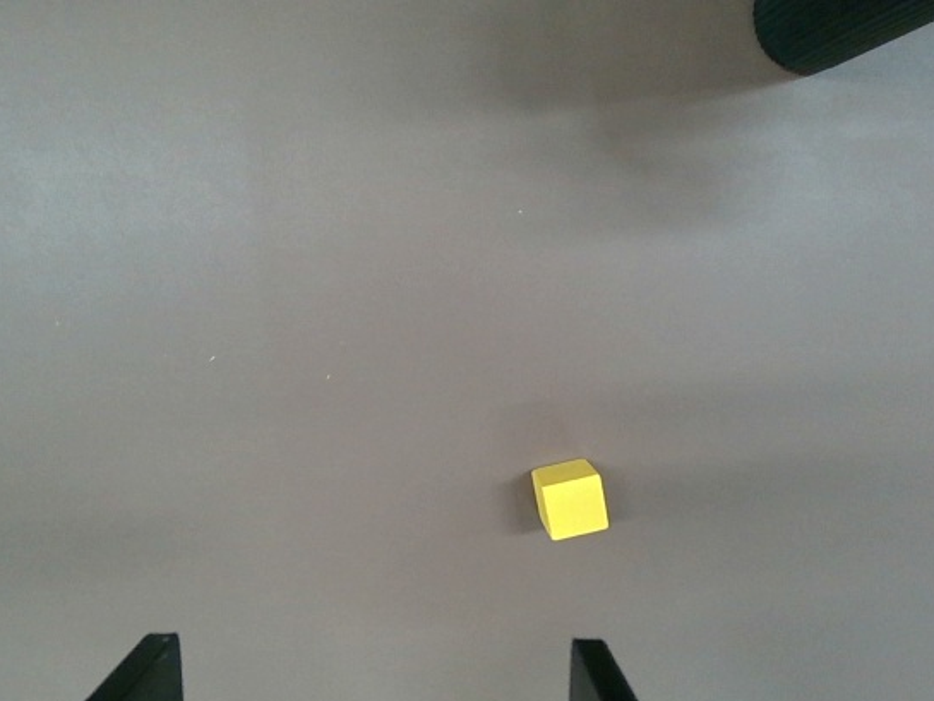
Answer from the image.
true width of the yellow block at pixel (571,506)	5 centimetres
